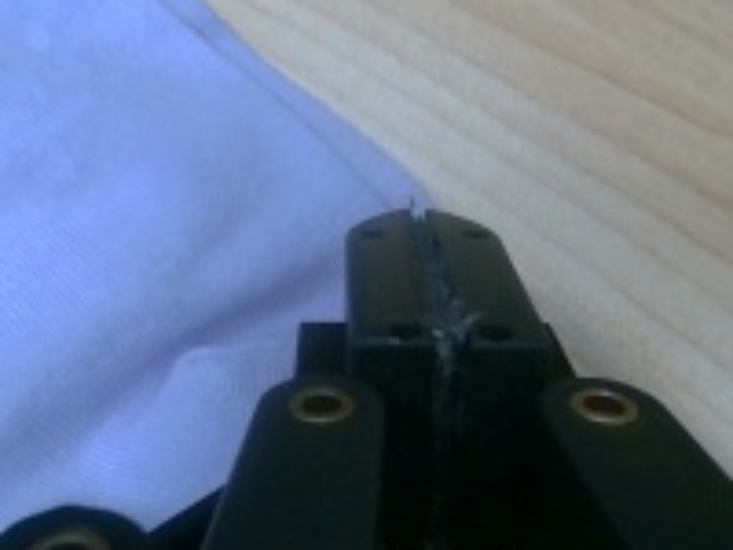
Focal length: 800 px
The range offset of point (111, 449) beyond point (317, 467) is 25 mm.
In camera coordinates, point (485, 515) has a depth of 79 mm.
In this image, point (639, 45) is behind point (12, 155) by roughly 51 mm.
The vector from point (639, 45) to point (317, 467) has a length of 116 mm.
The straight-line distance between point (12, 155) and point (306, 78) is 63 mm.
